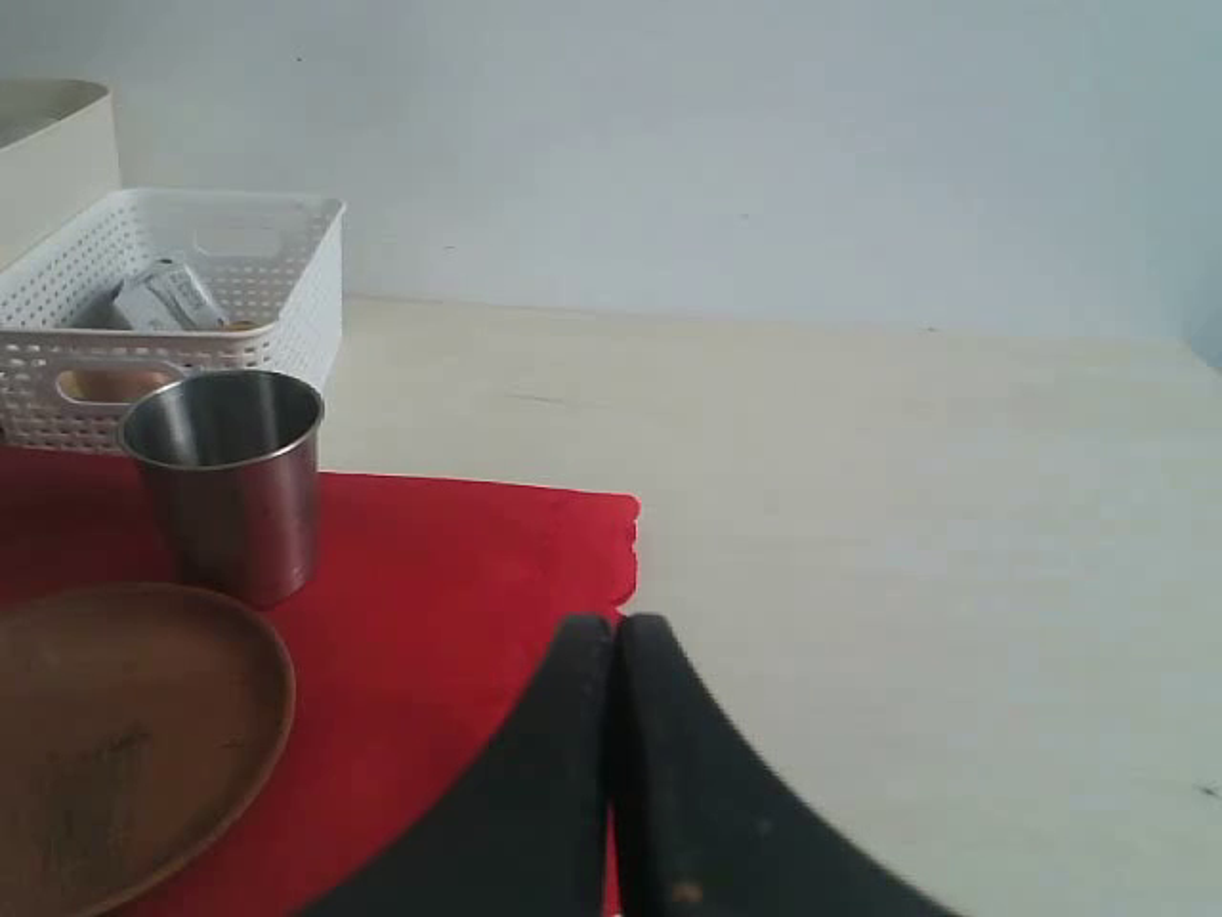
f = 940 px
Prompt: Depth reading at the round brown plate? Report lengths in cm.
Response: 34.7 cm

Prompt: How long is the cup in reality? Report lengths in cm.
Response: 9.1 cm

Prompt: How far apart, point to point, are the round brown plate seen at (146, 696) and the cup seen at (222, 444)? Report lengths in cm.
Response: 11.0 cm

